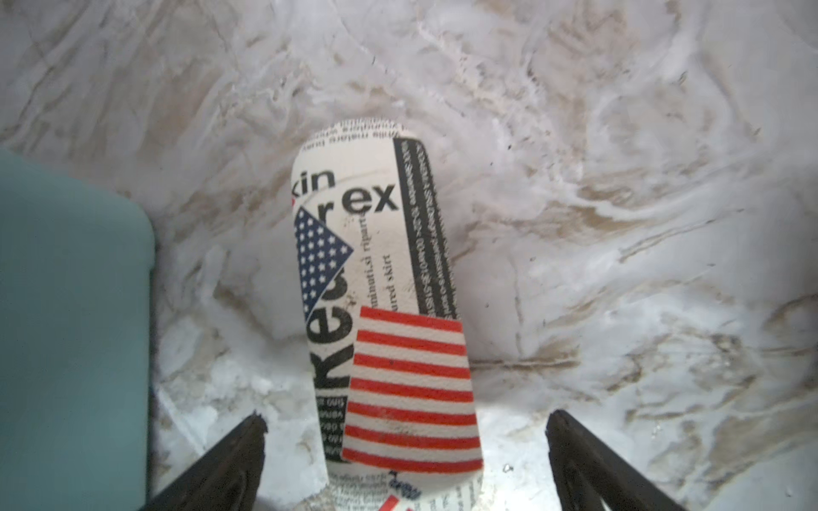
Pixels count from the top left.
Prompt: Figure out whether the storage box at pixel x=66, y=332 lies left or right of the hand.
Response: Left, no doubt.

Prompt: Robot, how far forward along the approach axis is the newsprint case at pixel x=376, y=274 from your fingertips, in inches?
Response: Still 1.4in.

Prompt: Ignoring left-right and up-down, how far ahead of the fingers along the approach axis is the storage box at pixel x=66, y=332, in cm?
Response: 2.5cm or so.

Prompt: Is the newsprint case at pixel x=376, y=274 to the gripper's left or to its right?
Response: Easy: left.

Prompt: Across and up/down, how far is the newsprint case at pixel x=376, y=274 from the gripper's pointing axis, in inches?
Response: Go 0.4in to the left and 1.4in up.

